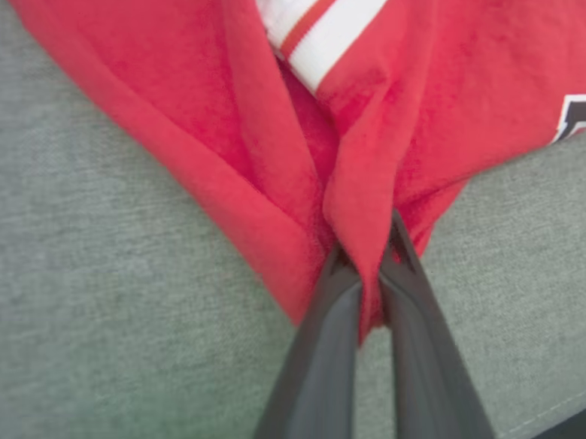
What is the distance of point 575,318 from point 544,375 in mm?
24

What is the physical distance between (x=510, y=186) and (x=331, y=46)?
0.263ft

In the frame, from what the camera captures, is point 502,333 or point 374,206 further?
point 502,333

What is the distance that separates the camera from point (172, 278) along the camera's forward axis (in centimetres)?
10.9

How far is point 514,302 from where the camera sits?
0.119m

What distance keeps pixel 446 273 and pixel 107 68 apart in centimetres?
11.6

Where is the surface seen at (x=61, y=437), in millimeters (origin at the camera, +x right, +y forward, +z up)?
(-58, 105, -55)

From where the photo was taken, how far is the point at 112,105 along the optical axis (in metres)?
0.104

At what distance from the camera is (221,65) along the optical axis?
10.7 cm

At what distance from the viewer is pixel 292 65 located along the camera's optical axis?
0.337 feet

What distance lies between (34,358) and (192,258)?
44 mm

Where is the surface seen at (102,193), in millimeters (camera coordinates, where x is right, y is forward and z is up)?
(-51, 109, 7)

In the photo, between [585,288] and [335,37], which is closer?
[335,37]

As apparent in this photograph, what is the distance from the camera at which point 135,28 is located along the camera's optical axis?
10.5cm

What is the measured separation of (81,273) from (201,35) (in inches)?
2.84

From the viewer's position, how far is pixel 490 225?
0.120 meters

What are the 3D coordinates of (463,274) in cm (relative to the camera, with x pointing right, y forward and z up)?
(5.7, 11.7, -1.9)

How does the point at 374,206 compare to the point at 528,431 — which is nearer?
the point at 374,206

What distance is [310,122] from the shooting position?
0.112 meters

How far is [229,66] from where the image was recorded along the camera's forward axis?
4.19 inches

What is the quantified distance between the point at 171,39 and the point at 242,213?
0.172ft
